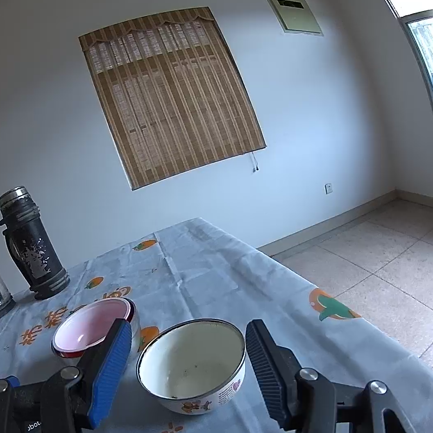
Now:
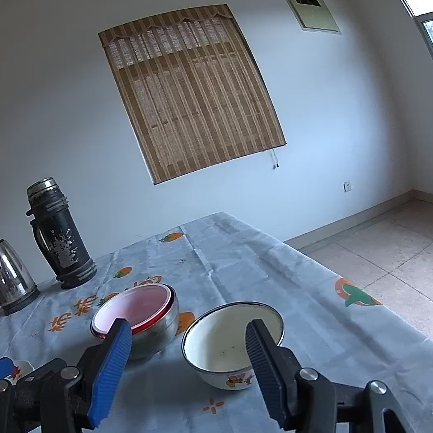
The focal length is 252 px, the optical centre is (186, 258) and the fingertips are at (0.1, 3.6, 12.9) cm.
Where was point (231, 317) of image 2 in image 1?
[193, 335]
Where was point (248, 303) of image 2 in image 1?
[209, 320]
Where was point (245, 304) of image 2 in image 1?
[207, 321]
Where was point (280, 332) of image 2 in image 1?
[241, 354]
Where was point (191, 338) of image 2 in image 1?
[147, 359]
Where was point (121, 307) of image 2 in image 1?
[82, 323]
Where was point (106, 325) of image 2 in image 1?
[66, 342]
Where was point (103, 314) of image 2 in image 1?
[63, 331]
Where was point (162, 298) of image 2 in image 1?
[121, 313]
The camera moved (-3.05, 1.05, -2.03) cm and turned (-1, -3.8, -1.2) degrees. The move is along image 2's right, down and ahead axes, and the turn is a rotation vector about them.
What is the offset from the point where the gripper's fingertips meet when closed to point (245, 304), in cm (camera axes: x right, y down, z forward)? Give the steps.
Match in image 1: (207, 321)
Lens distortion: too large to triangulate
Depth ≈ 28.1 cm
Right of the camera ≈ 6.8 cm
Down from the camera ≈ 5.2 cm
From the fingertips = (right, down, depth) - fingertips = (6.8, 5.2, 28.1) - (0.1, 3.6, 12.9) = (6.7, 1.6, 15.2) cm
Between the fingers? no
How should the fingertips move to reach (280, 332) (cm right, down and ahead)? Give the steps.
Match in image 1: (241, 354)
Lens distortion: too large to triangulate
Depth ≈ 22.2 cm
Right of the camera ≈ 9.0 cm
Down from the camera ≈ 7.1 cm
From the fingertips = (right, down, depth) - fingertips = (9.0, 7.1, 22.2) - (0.1, 3.6, 12.9) = (8.9, 3.5, 9.3) cm
Between the fingers? no
